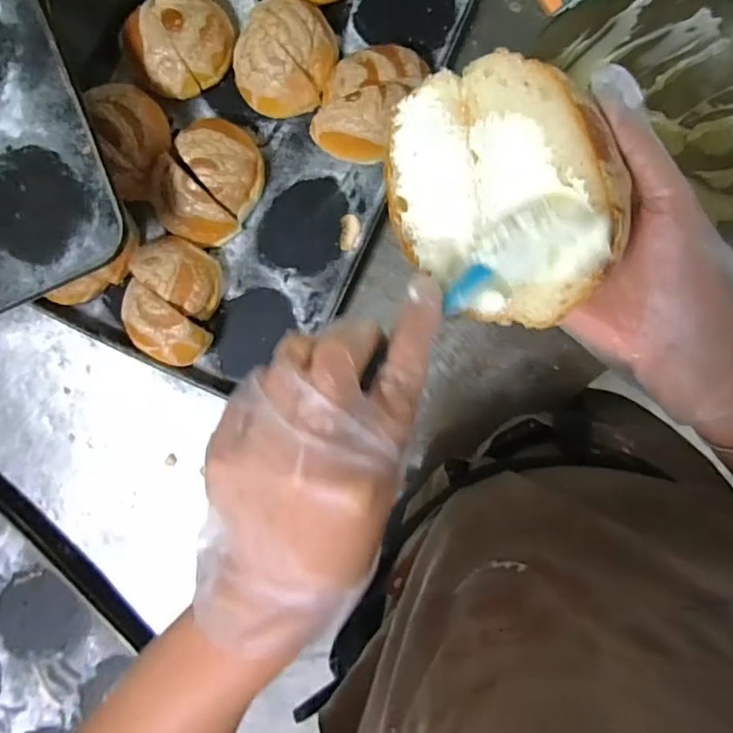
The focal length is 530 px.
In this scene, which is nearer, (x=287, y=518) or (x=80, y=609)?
(x=287, y=518)

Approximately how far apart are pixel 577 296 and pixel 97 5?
75.1 centimetres

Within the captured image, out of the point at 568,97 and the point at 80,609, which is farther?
the point at 80,609

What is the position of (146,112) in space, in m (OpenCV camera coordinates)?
(-0.262, -0.307, 0.620)

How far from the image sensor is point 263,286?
0.659 m

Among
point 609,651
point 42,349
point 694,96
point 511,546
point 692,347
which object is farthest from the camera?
point 42,349

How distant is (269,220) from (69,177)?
21.4 centimetres

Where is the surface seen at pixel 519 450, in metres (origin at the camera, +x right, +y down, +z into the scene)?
(0.145, 0.075, 0.501)

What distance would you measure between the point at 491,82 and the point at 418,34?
0.476 meters

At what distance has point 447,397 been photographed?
2.104 ft

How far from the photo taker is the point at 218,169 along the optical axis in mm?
594

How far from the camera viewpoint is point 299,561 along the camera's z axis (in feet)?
0.761

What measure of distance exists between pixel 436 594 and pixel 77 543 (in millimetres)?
562

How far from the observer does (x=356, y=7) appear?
2.019 ft

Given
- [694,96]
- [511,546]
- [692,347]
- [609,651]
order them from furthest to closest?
[694,96], [511,546], [692,347], [609,651]

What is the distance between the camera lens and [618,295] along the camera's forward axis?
26.2cm

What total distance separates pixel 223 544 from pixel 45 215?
18.82 inches

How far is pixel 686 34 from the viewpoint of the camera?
429mm

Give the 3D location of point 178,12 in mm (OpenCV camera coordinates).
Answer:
(-218, -412, 582)

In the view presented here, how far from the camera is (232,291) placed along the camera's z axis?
661 mm

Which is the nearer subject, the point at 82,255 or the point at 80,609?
the point at 82,255

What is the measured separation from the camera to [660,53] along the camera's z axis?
46.3 centimetres

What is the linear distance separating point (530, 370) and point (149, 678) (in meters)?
0.464
